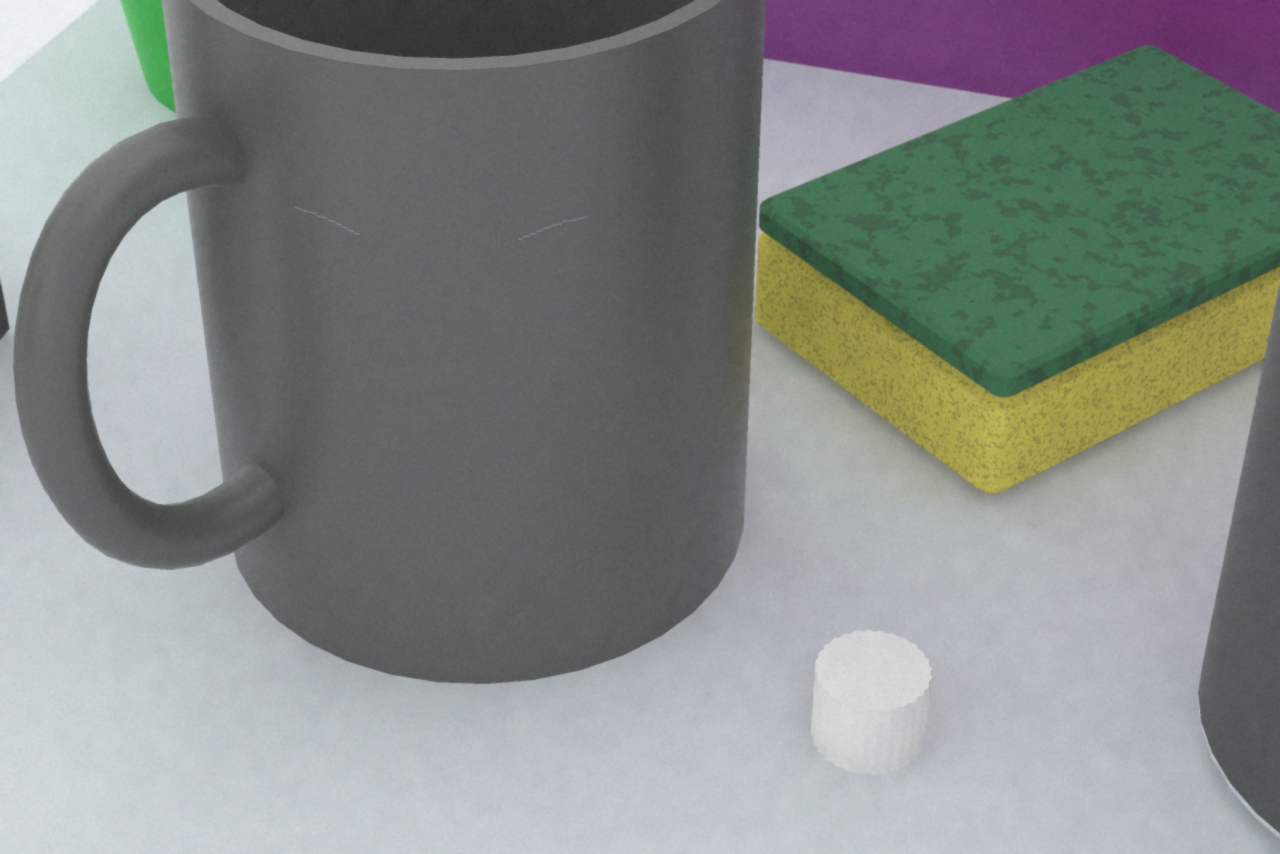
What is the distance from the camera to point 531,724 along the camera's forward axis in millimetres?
374

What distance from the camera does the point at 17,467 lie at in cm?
42.2

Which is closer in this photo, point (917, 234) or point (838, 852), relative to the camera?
point (838, 852)

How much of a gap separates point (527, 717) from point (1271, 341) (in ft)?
0.41

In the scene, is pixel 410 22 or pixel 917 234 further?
pixel 917 234

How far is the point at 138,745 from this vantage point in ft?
1.21

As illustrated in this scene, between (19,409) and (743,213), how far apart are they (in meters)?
0.11

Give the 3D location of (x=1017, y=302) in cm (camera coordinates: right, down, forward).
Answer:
(6.4, -2.1, 41.6)

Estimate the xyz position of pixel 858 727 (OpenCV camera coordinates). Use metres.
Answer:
(0.032, 0.044, 0.360)

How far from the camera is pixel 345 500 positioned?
363mm

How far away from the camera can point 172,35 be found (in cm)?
34.0

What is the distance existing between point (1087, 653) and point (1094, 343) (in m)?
0.06

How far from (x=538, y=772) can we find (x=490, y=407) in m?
0.06

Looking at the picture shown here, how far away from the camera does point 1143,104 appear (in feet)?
1.54

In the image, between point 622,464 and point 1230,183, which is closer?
point 622,464

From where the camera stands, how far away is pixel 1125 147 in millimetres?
456

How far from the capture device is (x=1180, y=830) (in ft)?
1.17
